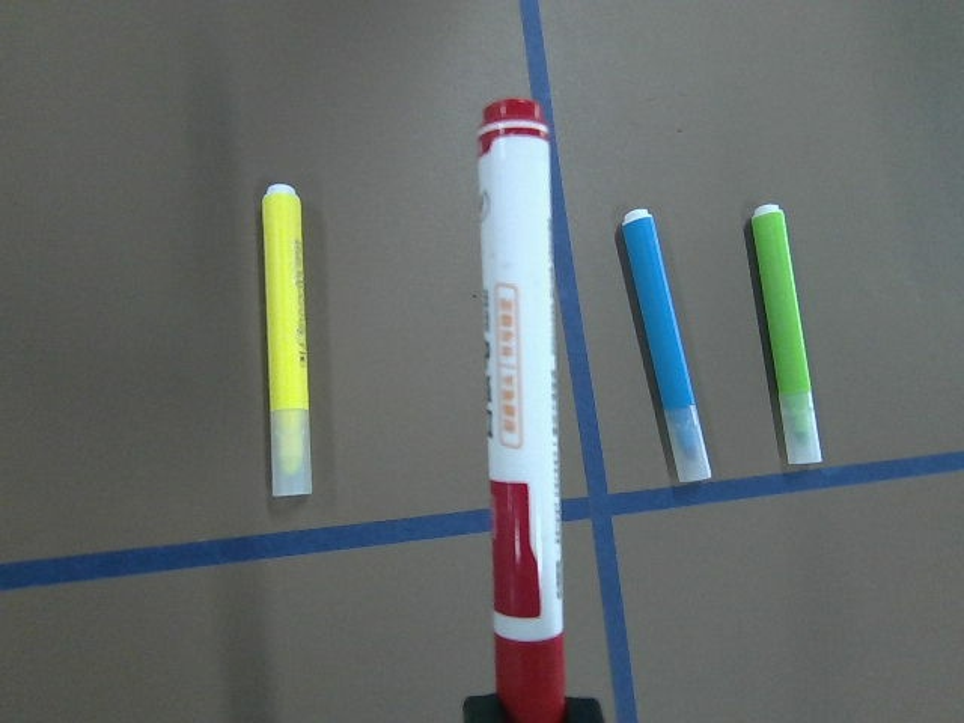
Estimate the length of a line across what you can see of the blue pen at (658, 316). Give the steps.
Actual size ≈ 13.2 cm
Edge pixels: (634, 210), (696, 480)
Size in pixels = √((696 − 634)² + (480 − 210)²) = 277 px
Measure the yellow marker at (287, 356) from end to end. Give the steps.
Actual size ≈ 13.0 cm
Edge pixels: (281, 184), (292, 494)
Size in pixels = √((292 − 281)² + (494 − 184)²) = 310 px
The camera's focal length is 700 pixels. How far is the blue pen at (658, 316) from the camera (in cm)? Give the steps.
Depth = focal length × actual size / size in pixels = 700 × 13.2 / 277 = 33.4 cm
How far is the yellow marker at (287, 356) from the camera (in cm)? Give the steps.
Depth = focal length × actual size / size in pixels = 700 × 13.0 / 310 = 29.4 cm
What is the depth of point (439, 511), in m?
0.306
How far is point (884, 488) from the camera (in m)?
0.360
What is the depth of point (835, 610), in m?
0.343
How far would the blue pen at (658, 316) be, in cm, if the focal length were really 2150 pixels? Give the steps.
Depth = focal length × actual size / size in pixels = 2150 × 13.2 / 277 = 102.5 cm
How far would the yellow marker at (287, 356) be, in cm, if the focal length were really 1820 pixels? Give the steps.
Depth = focal length × actual size / size in pixels = 1820 × 13.0 / 310 = 76.3 cm
